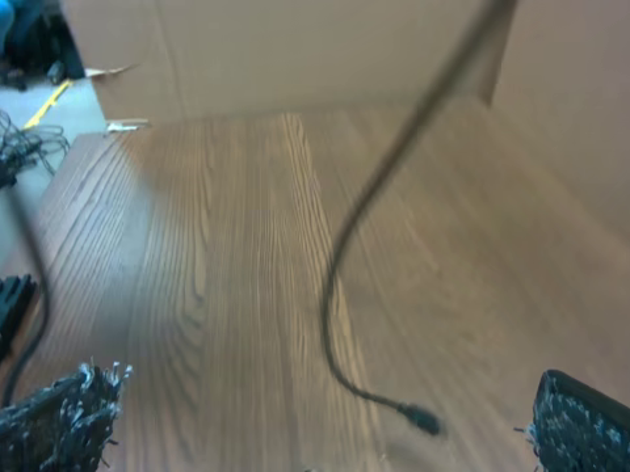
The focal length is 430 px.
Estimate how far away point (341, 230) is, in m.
0.580
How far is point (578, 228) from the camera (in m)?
0.575
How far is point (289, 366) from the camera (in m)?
0.425
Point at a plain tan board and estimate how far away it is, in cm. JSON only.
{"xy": [235, 57], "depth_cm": 77.4}
